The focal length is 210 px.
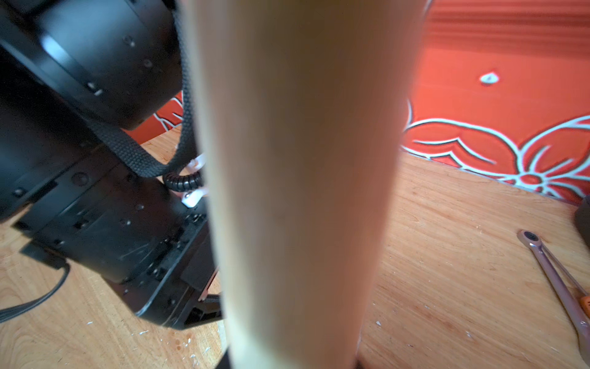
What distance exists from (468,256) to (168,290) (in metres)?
0.328

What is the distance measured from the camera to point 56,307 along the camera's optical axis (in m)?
0.243

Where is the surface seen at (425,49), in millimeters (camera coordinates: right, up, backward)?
(224, 200, -338)

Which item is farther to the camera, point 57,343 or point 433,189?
point 433,189

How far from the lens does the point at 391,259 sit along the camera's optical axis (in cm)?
26.2

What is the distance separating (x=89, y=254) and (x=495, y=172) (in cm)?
54.2

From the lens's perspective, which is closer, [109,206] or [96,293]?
[109,206]

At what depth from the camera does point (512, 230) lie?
0.282m

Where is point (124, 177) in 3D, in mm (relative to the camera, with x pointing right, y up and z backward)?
(-94, 1, -118)

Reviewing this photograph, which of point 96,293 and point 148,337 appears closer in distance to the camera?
point 148,337

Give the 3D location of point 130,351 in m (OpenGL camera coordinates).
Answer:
(-0.160, -0.162, -0.209)

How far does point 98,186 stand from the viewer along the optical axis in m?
0.106

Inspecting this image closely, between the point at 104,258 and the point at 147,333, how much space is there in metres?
0.165

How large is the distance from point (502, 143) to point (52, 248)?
0.537 metres

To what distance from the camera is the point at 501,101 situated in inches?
12.47

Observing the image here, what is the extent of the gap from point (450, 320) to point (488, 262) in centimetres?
9.6

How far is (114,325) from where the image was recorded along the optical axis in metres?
0.226

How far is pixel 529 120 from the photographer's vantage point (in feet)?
1.017

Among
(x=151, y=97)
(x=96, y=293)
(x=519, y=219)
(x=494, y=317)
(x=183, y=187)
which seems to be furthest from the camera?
(x=519, y=219)

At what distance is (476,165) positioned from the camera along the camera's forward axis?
0.379 meters

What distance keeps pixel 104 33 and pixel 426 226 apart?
0.361 metres

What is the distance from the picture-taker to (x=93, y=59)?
0.084 meters

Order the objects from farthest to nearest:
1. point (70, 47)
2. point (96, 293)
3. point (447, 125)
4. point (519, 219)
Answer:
1. point (447, 125)
2. point (519, 219)
3. point (96, 293)
4. point (70, 47)
